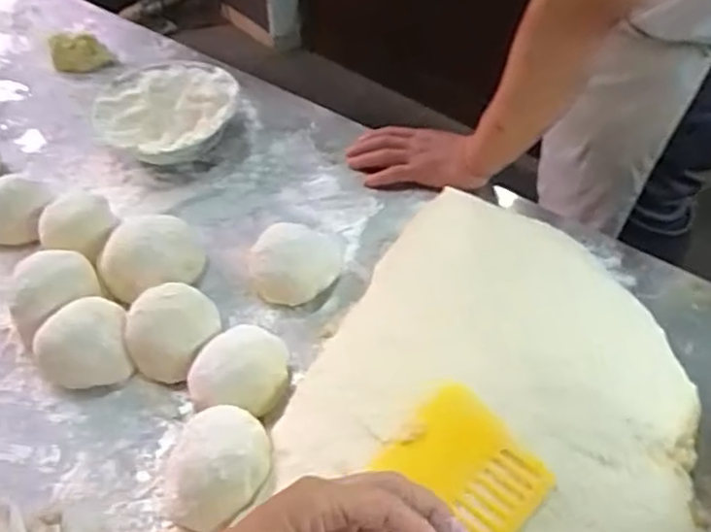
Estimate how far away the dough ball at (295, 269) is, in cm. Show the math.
Edges: (247, 264), (343, 264)
Real span ≈ 10.6 cm
Span in pixels = 343 - 247 = 96 px
Focal length ≈ 690 px
Depth = focal length * real span / span in pixels = 690 * 10.6 / 96 = 76.2 cm
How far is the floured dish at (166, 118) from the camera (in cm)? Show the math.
Edges: (92, 110), (236, 110)
Real span ≈ 19.1 cm
Span in pixels = 236 - 92 = 144 px
Depth = focal length * real span / span in pixels = 690 * 19.1 / 144 = 91.5 cm
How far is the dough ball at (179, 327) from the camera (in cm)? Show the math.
Edges: (172, 282), (172, 384)
Real span ≈ 10.1 cm
Span in pixels = 384 - 282 = 102 px
Depth = focal length * real span / span in pixels = 690 * 10.1 / 102 = 68.3 cm
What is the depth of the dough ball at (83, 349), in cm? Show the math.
Edges: (32, 351), (127, 351)
Real span ≈ 9.3 cm
Span in pixels = 127 - 32 = 95 px
Depth = focal length * real span / span in pixels = 690 * 9.3 / 95 = 67.5 cm
